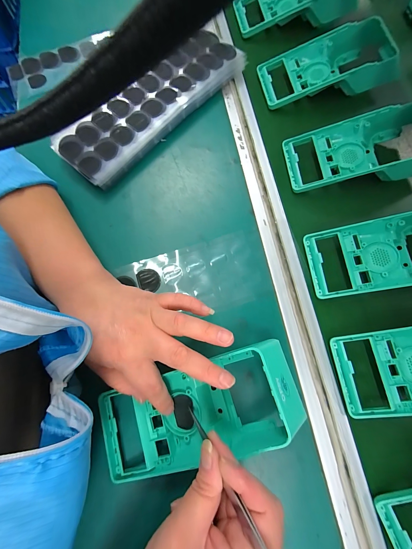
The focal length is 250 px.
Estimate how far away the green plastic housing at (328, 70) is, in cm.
35.3
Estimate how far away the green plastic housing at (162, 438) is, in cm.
23.6
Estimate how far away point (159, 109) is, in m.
0.328
